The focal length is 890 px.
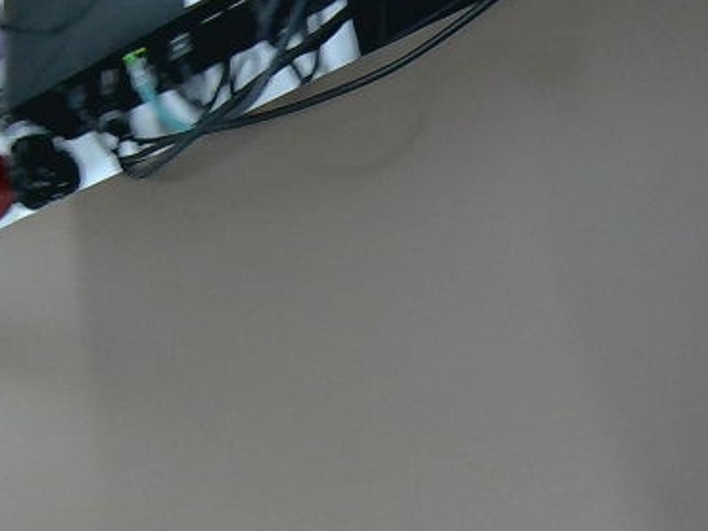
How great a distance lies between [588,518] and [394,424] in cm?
10.8

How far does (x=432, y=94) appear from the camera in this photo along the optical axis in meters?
0.50

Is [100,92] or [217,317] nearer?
[217,317]

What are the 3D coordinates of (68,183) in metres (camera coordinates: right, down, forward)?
(-0.208, -0.059, 0.690)

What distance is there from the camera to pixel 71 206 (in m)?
0.59

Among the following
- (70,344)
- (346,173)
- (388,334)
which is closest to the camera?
(388,334)

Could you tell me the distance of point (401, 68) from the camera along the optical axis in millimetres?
515

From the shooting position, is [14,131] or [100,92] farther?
[14,131]

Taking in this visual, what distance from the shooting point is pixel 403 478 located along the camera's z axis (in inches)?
16.85

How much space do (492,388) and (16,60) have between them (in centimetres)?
43.8

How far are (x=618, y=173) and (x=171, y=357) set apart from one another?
0.878ft

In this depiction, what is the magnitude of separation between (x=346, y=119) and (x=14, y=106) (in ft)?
0.89

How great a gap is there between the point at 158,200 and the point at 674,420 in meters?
0.34

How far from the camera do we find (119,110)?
653 millimetres

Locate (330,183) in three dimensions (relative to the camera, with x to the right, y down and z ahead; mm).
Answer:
(-12, -46, 510)

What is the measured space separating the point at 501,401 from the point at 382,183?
0.473 feet

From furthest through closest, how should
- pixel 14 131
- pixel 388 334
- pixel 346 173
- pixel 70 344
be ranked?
1. pixel 14 131
2. pixel 70 344
3. pixel 346 173
4. pixel 388 334

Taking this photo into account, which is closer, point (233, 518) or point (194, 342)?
point (233, 518)

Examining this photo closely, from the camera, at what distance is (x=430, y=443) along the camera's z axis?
0.43 metres

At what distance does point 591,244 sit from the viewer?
0.42 meters

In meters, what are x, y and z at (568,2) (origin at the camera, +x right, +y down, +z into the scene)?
(0.115, -0.140, 0.480)

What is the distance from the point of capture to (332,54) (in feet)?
2.40

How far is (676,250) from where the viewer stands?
0.40m
